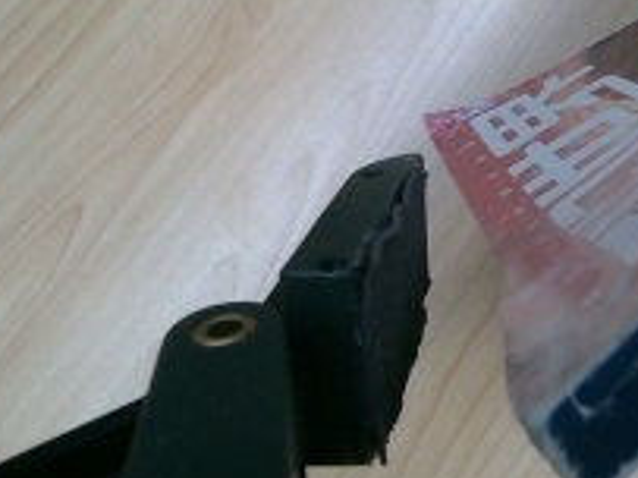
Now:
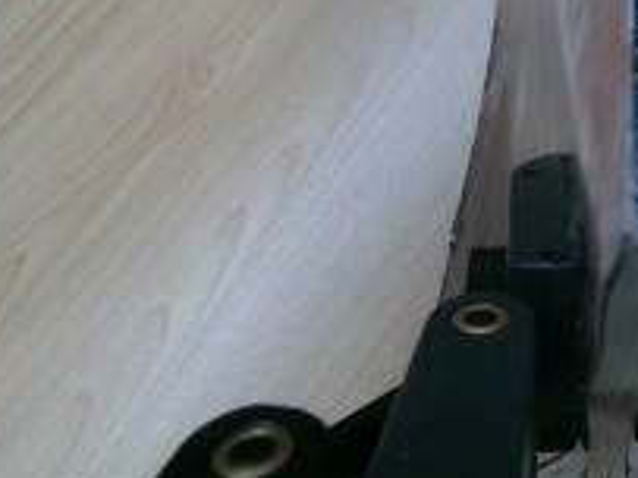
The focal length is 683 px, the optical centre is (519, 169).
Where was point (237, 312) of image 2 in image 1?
hidden
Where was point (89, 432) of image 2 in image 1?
hidden
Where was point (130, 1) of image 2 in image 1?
out of view
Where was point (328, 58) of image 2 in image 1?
out of view
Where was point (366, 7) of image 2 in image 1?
out of view
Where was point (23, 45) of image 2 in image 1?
out of view
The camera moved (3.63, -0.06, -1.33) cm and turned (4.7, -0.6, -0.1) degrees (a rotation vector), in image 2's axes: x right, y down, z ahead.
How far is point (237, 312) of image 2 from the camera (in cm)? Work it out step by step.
Same point in image 1: hidden, so can't triangulate
Estimated depth ≈ 27.6 cm
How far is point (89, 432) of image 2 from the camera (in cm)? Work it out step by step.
Same point in image 1: hidden, so can't triangulate
Estimated depth ≈ 26.2 cm
